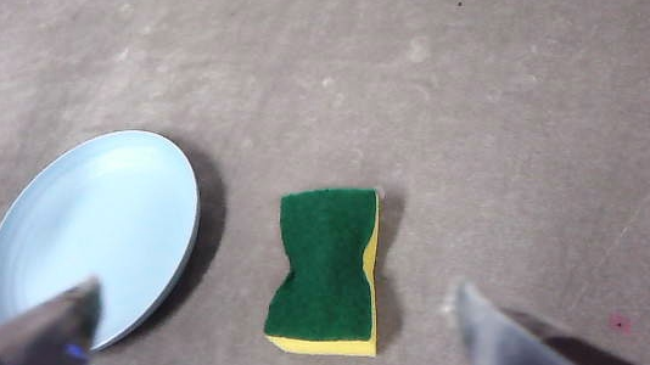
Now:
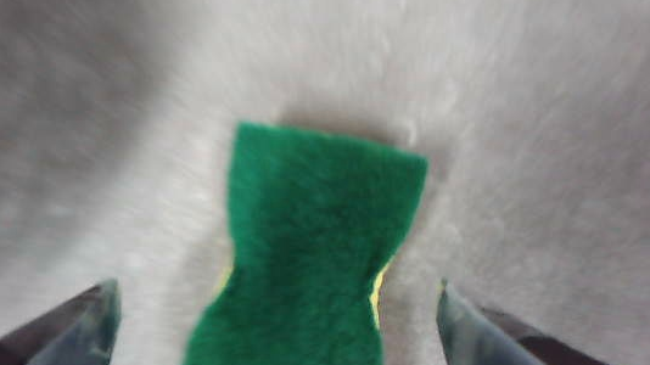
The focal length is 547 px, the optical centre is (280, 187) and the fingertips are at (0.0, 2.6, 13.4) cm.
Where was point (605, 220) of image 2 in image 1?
[497, 210]
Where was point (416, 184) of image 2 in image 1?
[371, 202]
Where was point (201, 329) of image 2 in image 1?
[276, 298]
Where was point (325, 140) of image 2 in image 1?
[321, 191]
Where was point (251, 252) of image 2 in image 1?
[295, 254]
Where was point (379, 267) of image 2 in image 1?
[361, 248]
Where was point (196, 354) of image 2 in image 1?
[274, 309]
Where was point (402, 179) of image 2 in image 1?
[363, 201]
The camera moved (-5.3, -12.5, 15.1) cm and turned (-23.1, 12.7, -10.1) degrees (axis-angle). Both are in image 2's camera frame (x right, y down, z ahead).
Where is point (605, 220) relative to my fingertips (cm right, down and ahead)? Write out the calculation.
In image 1: (497, 210)
Lens distortion: small
Corrected for the turn = (497, 210) rotated by (23.1, -12.7, 10.1) degrees = (385, 15)
Disparity in x = 385 - 605 = -220 px
Pixels from centre = 385 - 280 = 105 px
Depth = (focal length * move right - pixels from centre * move ahead) / disparity = (547 * (-5.3) - 105 * 15.1) / (-220) = (-2899.1 - 1585.5) / (-220) = -4484.6 / (-220) = 20.4 cm
Right of the camera = (x - centre x) * depth / focal length = (605 - 280) * 20.4 / 547 = 12.1 cm
Down from the camera = (y - centre y) * depth / focal length = (220 - 187) * 20.4 / 547 = 1.2 cm
Offset = (right, down, depth) - fingertips = (12.1, 1.2, 20.4) - (0.0, 2.6, 13.4) = (12.1, -1.4, 7.0) cm
Between the fingers? no
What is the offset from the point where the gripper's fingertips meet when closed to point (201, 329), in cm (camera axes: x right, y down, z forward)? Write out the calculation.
In image 1: (276, 298)
Lens distortion: small
Corrected for the turn = (276, 298) rotated by (23.1, -12.7, 10.1) degrees = (151, 61)
Disparity in y = 61 - 329 = -268 px
Pixels from centre = 61 - 187 = -126 px
Depth = (focal length * move down - pixels from centre * move ahead) / disparity = (547 * (-12.5) - (-126) * 15.1) / (-268) = (-6837.5 - (-1902.6)) / (-268) = -4934.9 / (-268) = 18.4 cm
Right of the camera = (x - centre x) * depth / focal length = (201 - 280) * 18.4 / 547 = -2.7 cm
Down from the camera = (y - centre y) * depth / focal length = (329 - 187) * 18.4 / 547 = 4.8 cm
Offset = (right, down, depth) - fingertips = (-2.7, 4.8, 18.4) - (0.0, 2.6, 13.4) = (-2.7, 2.2, 5.0) cm
Between the fingers? no
